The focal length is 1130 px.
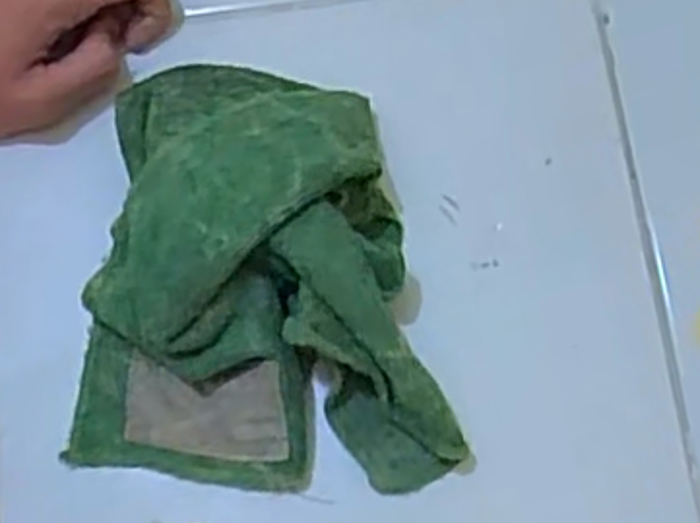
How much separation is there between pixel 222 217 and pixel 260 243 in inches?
0.73

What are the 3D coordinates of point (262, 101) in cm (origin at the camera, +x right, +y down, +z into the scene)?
(-3.8, -6.9, 48.7)

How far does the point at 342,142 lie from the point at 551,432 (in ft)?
0.495

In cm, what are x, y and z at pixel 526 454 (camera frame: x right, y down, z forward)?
(7.4, 8.1, 47.7)

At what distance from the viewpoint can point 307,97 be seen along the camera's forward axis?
0.499 metres

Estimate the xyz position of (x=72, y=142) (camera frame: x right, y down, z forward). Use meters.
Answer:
(-0.129, -0.056, 0.532)

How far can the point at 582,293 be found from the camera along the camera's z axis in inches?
19.35

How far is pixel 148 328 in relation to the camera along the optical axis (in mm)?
479

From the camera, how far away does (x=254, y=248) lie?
45.7 centimetres

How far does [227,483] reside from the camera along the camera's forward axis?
48.0 centimetres

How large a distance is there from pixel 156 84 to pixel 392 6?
0.120 m

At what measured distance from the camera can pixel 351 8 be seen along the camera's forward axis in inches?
21.21

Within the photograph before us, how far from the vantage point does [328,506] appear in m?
0.477

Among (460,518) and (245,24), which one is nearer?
(460,518)

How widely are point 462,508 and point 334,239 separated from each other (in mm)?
125

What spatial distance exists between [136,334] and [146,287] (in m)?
0.022

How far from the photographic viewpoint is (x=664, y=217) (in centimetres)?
49.6

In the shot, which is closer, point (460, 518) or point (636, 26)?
point (460, 518)

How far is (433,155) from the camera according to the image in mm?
516

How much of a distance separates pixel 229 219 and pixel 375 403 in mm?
99

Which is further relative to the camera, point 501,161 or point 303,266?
point 501,161
